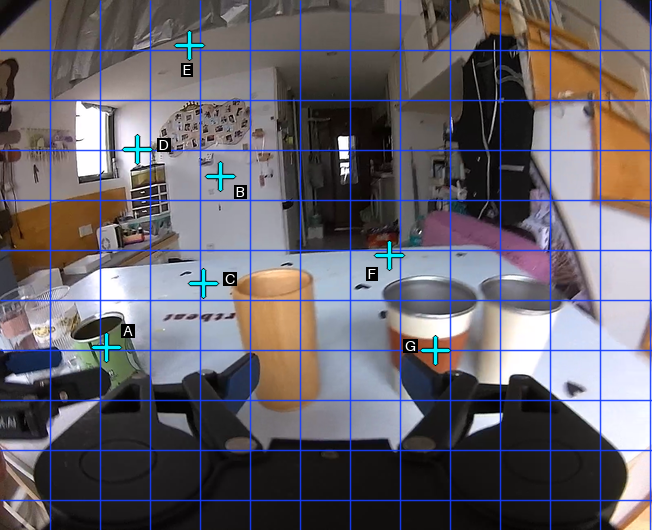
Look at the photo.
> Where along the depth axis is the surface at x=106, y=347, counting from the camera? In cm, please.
24.4 cm
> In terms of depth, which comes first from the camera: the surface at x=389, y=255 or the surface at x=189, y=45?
The surface at x=389, y=255
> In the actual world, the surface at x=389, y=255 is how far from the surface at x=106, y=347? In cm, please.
61.2 cm
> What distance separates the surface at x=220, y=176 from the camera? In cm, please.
241.0 cm
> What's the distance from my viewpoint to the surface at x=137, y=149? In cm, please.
226.3 cm
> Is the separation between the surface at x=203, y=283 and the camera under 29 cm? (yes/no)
No
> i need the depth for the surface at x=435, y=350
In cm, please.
22.5 cm
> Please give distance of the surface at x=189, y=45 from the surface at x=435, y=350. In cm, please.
218.0 cm
